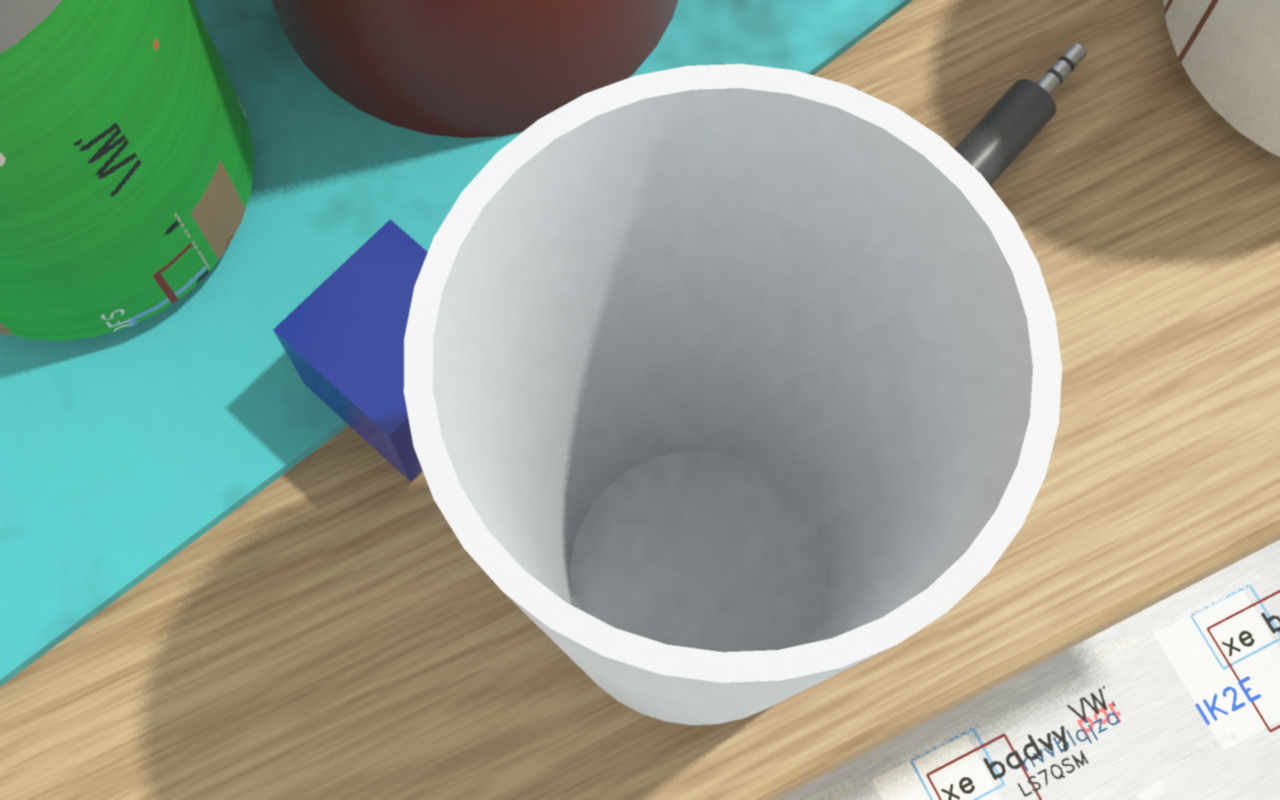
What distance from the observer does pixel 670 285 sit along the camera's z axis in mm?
226

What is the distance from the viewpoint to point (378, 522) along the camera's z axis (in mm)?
281

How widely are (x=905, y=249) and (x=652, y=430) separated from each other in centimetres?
8.1

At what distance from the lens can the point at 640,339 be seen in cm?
23.8

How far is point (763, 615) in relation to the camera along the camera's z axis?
0.272 m

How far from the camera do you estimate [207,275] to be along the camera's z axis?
29.3 centimetres

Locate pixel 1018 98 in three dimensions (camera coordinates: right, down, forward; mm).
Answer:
(68, -54, 297)

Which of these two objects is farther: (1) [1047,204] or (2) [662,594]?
(1) [1047,204]

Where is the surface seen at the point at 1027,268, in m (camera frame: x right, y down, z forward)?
(0.042, -0.014, 0.178)

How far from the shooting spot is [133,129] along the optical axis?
0.788 ft

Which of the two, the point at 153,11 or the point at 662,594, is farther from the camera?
the point at 662,594

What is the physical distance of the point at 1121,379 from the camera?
11.40 inches

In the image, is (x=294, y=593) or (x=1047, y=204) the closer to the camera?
(x=294, y=593)

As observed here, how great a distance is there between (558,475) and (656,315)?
3.4 cm

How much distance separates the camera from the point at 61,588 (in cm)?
27.4

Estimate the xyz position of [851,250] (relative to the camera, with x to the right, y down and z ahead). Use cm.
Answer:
(2.7, -1.9, 20.7)

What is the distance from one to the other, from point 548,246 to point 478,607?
0.095 metres

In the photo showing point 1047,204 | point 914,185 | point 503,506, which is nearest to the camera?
point 914,185

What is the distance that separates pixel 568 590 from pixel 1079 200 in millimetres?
118

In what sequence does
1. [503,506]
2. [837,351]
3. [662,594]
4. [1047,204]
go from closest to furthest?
[503,506], [837,351], [662,594], [1047,204]

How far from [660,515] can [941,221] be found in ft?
0.337

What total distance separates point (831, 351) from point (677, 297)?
0.075 ft

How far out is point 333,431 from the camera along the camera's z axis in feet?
0.932
